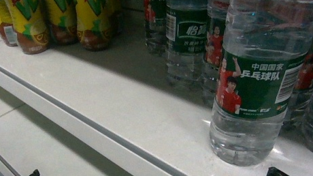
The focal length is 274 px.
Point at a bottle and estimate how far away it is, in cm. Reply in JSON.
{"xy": [262, 62], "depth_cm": 20.4}
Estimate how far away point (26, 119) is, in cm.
74.5
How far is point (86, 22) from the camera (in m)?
0.486
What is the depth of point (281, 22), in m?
0.186
